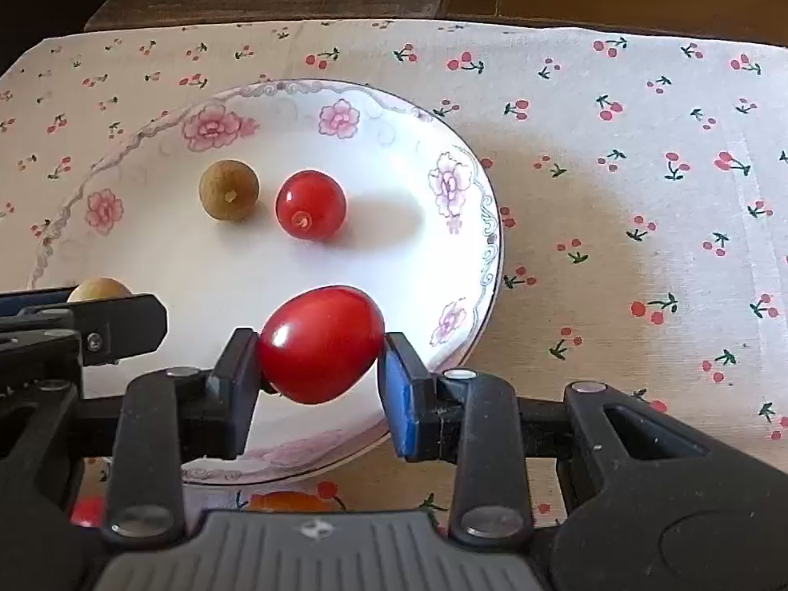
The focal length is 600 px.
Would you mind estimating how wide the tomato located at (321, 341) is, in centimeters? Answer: About 3.1cm.
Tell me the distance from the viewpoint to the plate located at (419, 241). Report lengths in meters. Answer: About 0.232m from the camera.
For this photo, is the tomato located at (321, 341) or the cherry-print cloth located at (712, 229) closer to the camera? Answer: The tomato sits closer.
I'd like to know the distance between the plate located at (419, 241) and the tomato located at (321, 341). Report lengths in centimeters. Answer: Somewhere around 10.8cm.
